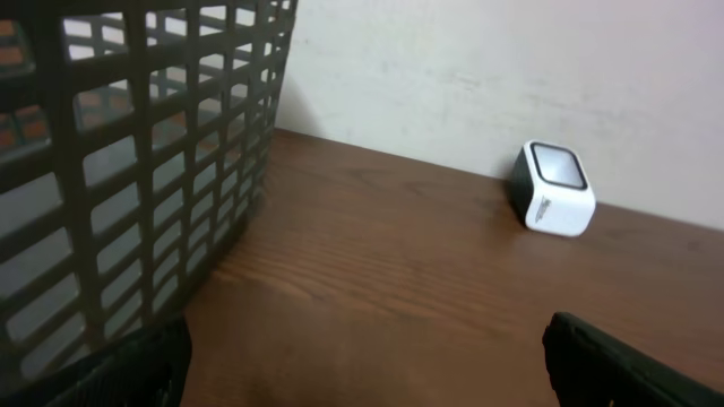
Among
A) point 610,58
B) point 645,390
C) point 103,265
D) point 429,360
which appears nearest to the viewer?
point 645,390

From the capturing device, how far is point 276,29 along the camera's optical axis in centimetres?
26.0

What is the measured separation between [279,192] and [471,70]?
1.091ft

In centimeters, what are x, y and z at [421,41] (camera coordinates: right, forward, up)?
(8.2, 53.0, 23.5)

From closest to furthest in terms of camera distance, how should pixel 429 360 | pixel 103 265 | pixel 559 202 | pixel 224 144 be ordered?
1. pixel 103 265
2. pixel 224 144
3. pixel 429 360
4. pixel 559 202

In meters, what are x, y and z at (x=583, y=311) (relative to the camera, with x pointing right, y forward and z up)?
(0.225, 0.376, -0.111)

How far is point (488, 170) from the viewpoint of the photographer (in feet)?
2.021

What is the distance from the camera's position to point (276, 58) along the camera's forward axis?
0.281 metres

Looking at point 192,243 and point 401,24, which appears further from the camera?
point 401,24

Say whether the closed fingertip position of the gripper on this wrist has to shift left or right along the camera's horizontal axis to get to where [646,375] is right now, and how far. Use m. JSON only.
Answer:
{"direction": "right", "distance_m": 0.050}

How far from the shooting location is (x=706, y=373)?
336 mm

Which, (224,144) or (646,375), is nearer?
(646,375)

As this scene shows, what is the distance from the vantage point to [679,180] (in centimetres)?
59.0

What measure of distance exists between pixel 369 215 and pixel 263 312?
0.625ft

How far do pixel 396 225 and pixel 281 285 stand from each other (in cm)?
16.8

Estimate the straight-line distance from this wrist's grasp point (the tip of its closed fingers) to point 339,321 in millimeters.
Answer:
222

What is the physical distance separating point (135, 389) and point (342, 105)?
548 millimetres

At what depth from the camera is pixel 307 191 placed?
18.43 inches

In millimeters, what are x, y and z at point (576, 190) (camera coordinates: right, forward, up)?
(279, 481, 17)

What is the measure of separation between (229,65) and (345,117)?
1.307 feet

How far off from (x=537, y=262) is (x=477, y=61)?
29.9 cm

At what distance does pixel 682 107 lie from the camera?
1.762 feet

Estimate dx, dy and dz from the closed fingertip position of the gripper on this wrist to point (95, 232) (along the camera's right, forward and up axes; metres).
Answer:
(-0.111, 0.056, 0.022)

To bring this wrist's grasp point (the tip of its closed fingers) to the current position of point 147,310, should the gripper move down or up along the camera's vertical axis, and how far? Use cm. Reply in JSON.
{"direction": "down", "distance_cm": 3.0}

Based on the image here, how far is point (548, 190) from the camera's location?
474mm

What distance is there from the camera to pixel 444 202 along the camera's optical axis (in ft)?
1.677

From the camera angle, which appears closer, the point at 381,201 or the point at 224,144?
the point at 224,144
